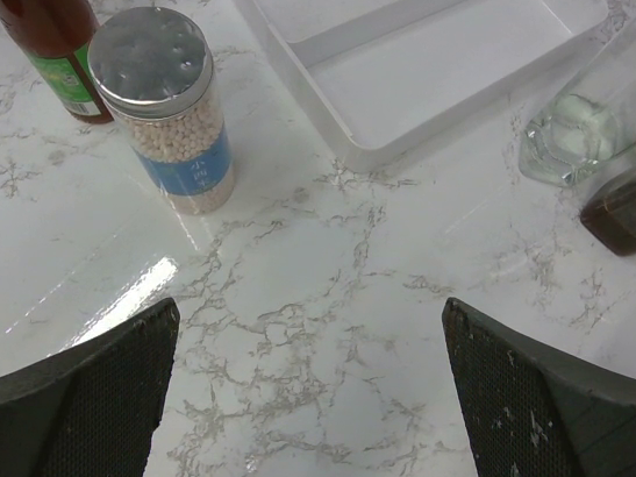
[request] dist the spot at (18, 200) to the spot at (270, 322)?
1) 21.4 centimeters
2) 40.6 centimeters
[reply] 1
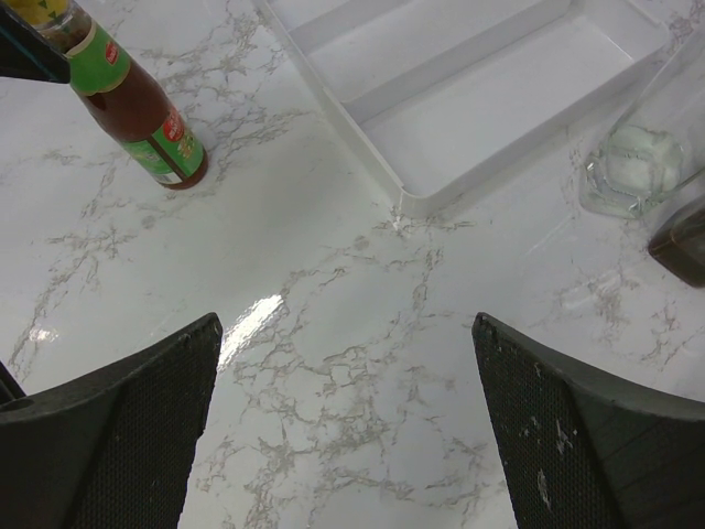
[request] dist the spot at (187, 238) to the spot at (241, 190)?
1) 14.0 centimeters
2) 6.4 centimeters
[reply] 2
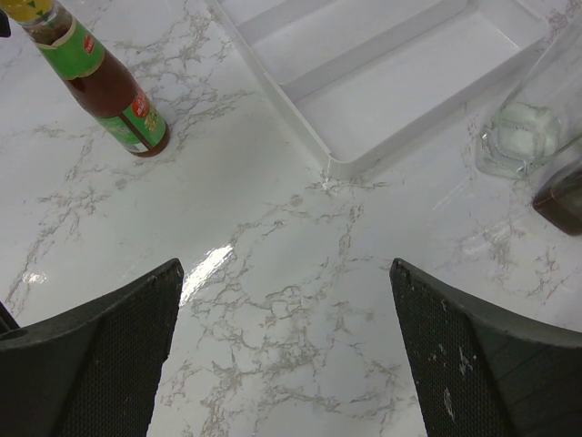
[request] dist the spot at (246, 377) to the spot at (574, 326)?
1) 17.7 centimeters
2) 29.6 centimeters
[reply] 2
